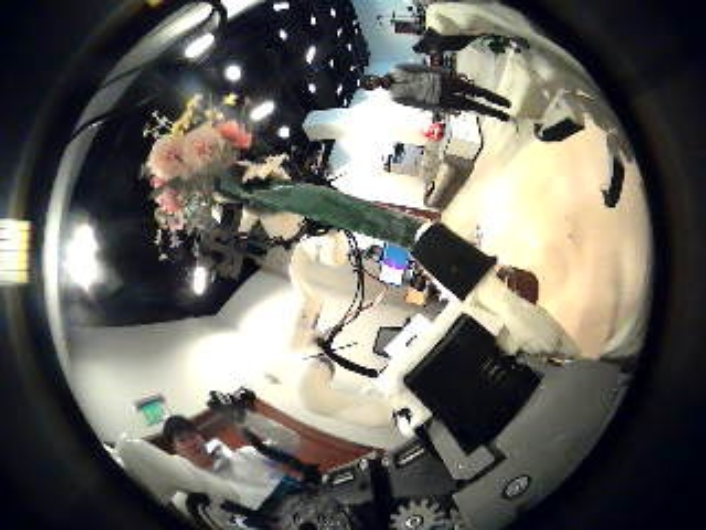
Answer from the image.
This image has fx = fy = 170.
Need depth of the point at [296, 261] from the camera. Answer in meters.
It's roughly 0.469 m from the lens.
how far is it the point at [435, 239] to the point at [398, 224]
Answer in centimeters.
Close to 8.1 cm.
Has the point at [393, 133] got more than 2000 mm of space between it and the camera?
Yes
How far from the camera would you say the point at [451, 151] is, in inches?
79.0 in.
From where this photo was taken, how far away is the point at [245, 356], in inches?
Maybe 67.1 in.
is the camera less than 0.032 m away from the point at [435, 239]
No
